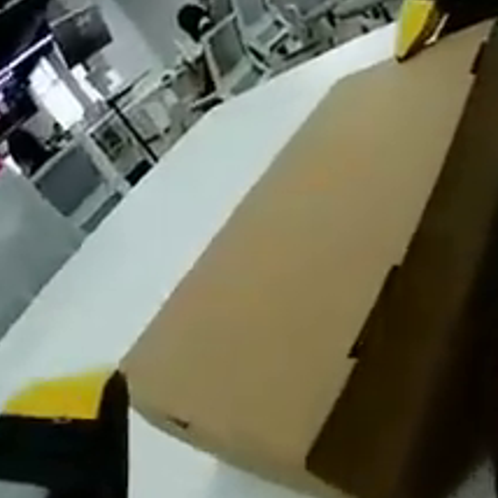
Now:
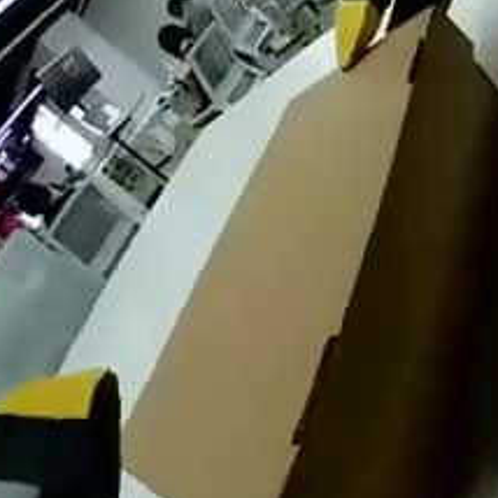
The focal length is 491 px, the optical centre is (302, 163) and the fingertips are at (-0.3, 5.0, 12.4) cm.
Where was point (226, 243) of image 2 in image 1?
[252, 207]
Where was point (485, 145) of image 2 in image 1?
out of view
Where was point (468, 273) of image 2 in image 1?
[493, 262]
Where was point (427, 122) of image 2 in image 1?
[478, 118]
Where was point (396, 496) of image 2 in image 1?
[414, 454]
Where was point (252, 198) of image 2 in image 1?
[286, 166]
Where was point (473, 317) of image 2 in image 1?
[491, 306]
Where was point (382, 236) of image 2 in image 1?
[432, 211]
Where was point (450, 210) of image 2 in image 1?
[488, 198]
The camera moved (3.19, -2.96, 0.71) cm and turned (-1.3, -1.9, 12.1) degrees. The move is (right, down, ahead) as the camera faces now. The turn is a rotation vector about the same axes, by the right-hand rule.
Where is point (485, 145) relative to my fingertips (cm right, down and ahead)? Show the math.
Match in image 1: out of view, so can't triangulate
Depth by eye ≈ 26.7 cm
Right of the camera ≈ 10.4 cm
Down from the camera ≈ -1.0 cm
From the fingertips = (right, down, depth) − fingertips = (10.4, -1.0, 26.7) − (-0.3, 5.0, 12.4) = (10.7, -6.0, 14.3) cm
Between the fingers? no
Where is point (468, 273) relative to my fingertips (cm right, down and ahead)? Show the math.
Match in image 1: (493, 262)
Lens distortion: significant, but it mostly cancels in the depth
With the camera's turn undone = (493, 262) rotated by (1.3, 1.9, -12.1) degrees = (527, 208)
Disparity in y = 208 − 273 = -65 px
Pixels from centre = 208 − 163 = 45 px
Depth = (focal length × move down − pixels from centre × move ahead) ÷ disparity = (491 × (-2.96) − 45 × 0.71) ÷ (-65) = (-1453.36 − 31.95) ÷ (-65) = -1485.31 ÷ (-65) = 22.9 cm
Right of the camera ≈ 8.2 cm
Down from the camera ≈ 5.4 cm
From the fingertips = (right, down, depth) − fingertips = (8.2, 5.4, 22.9) − (-0.3, 5.0, 12.4) = (8.5, 0.4, 10.5) cm
Between the fingers? no
